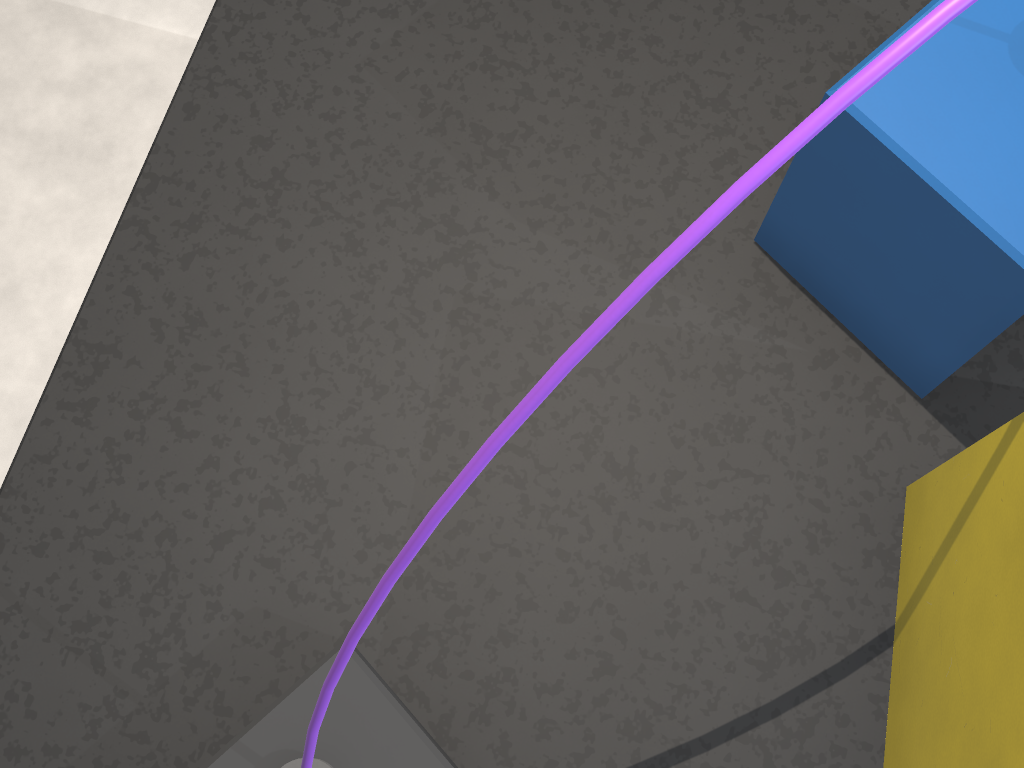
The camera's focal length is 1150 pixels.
Range to the spot at pixel (900, 3)? Tell me briefly. I'd estimate 0.491 m.
Depth of the spot at pixel (331, 674) from the viewer? Tell me briefly. It's about 0.298 m away.
Could you check which is nearer to the camera, the spot at pixel (268, 698) or the spot at pixel (530, 45)? Tell me briefly. Looks like the spot at pixel (268, 698).
How far back from the lens is the spot at pixel (265, 745)? Tell me briefly. The depth is 0.377 m.
What's the camera's distance to the spot at pixel (973, 141)? Tell me briefly. 0.345 m, roughly.
